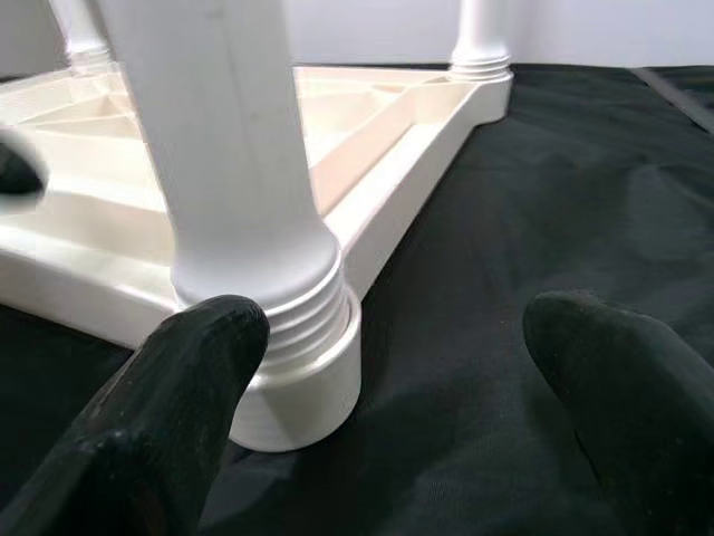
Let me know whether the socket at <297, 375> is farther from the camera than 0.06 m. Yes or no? yes
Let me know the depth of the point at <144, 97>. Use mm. 85 mm
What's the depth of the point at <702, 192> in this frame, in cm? 26.0 cm
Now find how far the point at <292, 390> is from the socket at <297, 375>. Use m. 0.005 m
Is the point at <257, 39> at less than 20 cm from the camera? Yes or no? yes
